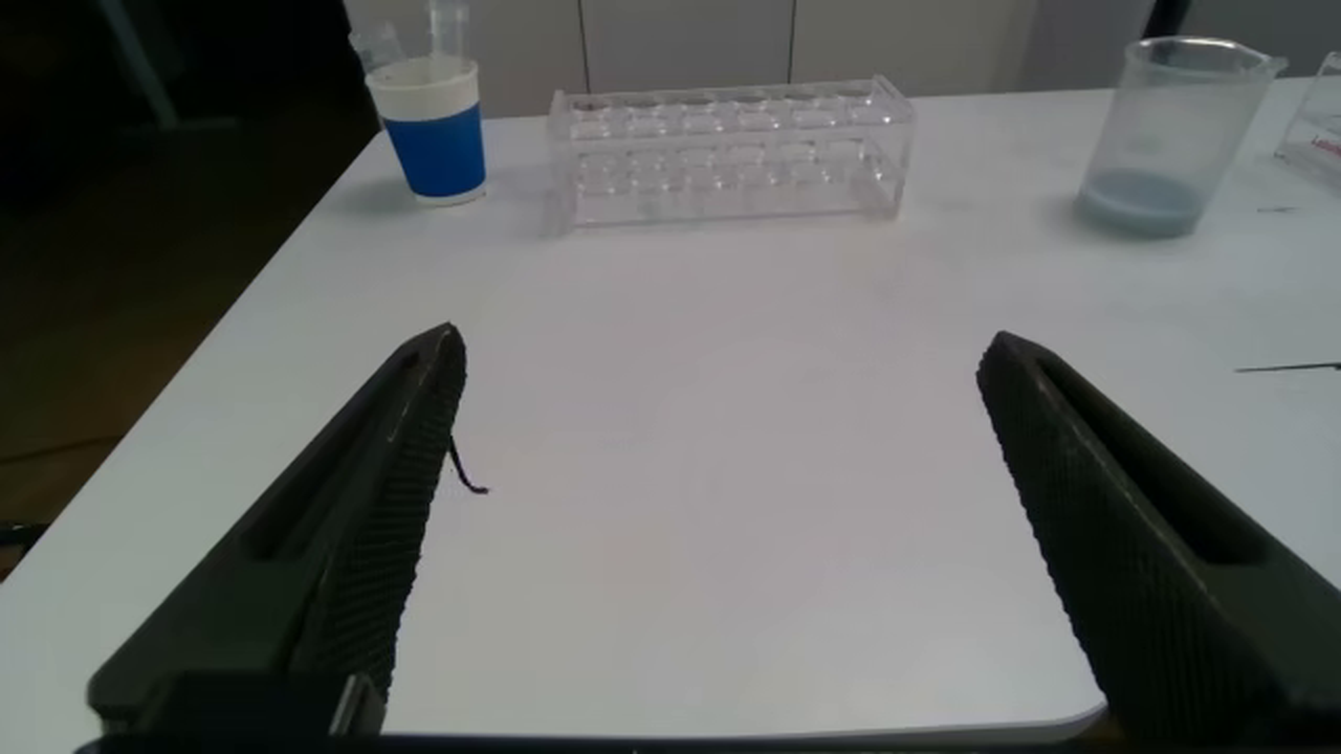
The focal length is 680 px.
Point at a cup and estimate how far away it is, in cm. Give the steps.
Position in the image: (426, 86)
Opposite edges: (420, 57), (432, 203)
Size in the image = sqrt((432 - 420)**2 + (203 - 57)**2) = 146 px
Physical size ~ 10.1 cm
Depth = focal length * physical size / size in the image = 680 * 10.1 / 146 = 47.0 cm
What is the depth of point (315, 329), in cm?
39.8
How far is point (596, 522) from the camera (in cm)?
28.1
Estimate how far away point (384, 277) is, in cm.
44.0
